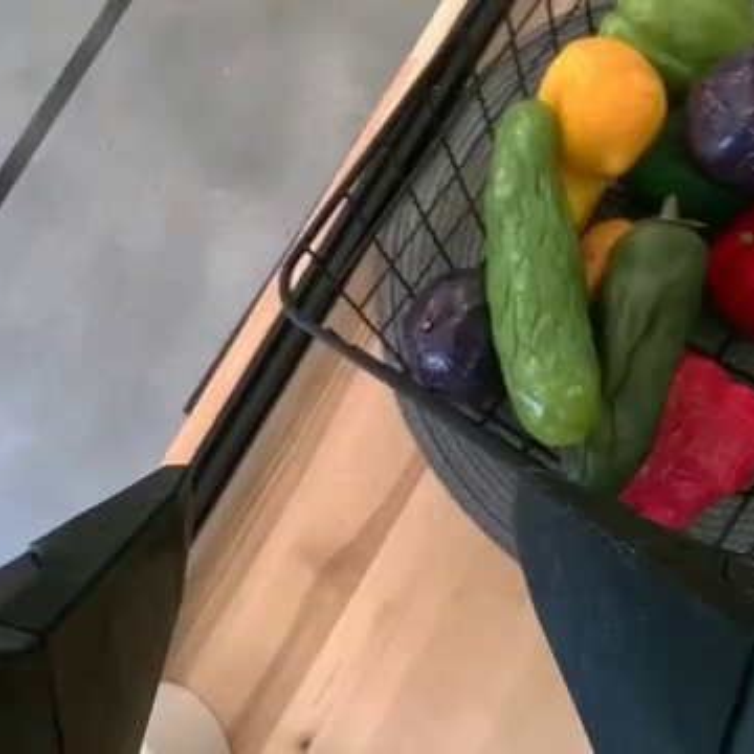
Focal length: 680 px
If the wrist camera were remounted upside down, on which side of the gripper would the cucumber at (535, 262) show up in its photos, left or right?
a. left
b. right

a

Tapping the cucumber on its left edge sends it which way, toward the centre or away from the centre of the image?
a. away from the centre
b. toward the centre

a

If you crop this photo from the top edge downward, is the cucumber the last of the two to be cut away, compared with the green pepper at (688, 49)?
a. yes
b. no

a

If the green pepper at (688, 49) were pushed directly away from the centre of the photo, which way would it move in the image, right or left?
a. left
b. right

b

